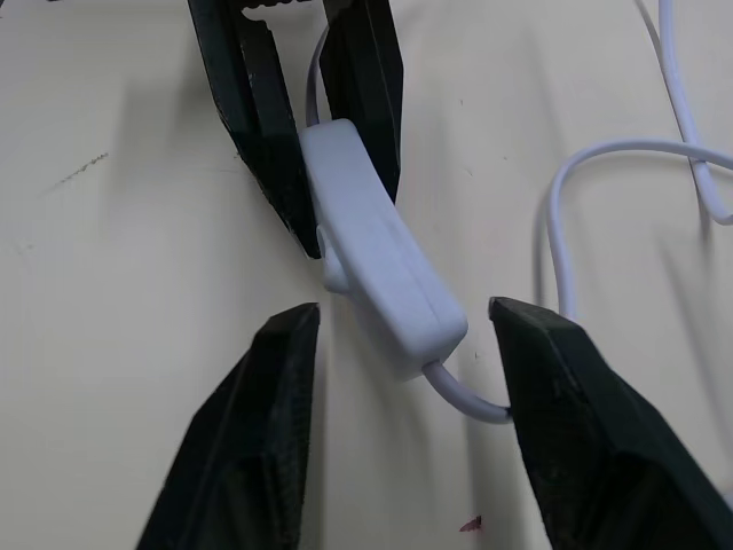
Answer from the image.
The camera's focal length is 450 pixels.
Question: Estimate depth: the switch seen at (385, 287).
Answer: 0.090 m

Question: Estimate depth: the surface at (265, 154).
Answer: 0.096 m

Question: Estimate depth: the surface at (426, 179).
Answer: 0.165 m

